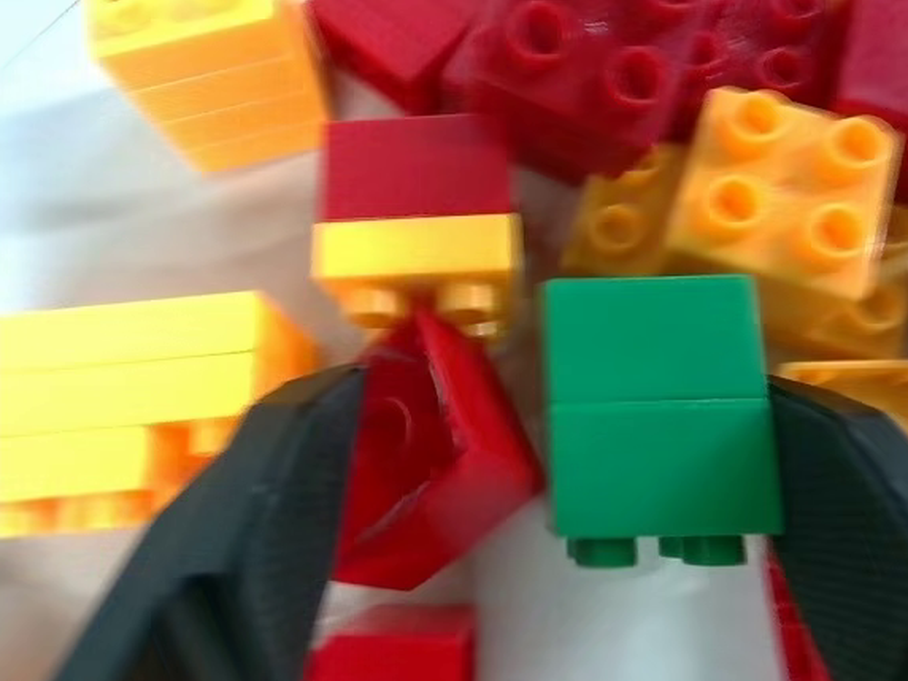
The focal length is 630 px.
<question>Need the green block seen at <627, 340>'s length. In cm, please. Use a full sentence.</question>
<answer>The physical length of the green block seen at <627, 340> comes to roughly 3.1 centimetres.</answer>
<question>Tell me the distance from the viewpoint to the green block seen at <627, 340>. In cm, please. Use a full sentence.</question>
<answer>From the viewpoint of this photo, the green block seen at <627, 340> is 9.3 centimetres away.</answer>
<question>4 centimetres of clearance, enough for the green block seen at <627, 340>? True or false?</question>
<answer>True.</answer>
